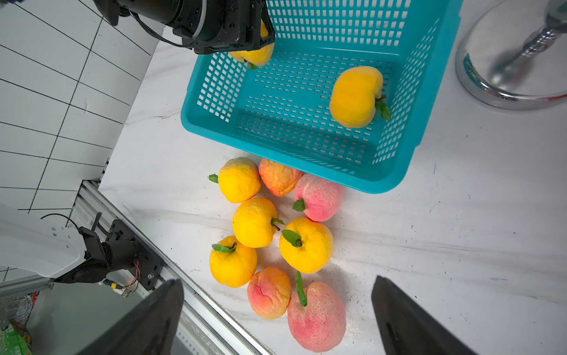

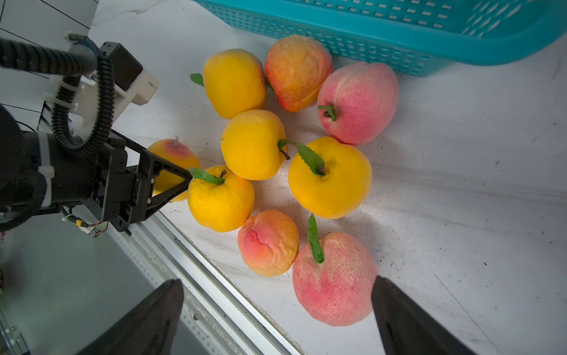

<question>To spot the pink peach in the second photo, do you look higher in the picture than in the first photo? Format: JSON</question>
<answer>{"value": "yes"}</answer>
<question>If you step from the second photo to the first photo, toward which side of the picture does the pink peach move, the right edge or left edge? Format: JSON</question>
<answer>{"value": "left edge"}</answer>
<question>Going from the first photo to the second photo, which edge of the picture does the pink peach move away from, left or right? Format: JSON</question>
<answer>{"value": "left"}</answer>
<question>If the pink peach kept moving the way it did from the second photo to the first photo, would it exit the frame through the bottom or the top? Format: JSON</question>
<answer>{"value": "the bottom"}</answer>
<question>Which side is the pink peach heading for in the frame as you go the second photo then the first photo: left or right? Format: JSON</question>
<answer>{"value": "left"}</answer>
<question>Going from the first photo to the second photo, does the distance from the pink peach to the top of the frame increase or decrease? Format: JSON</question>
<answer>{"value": "decrease"}</answer>
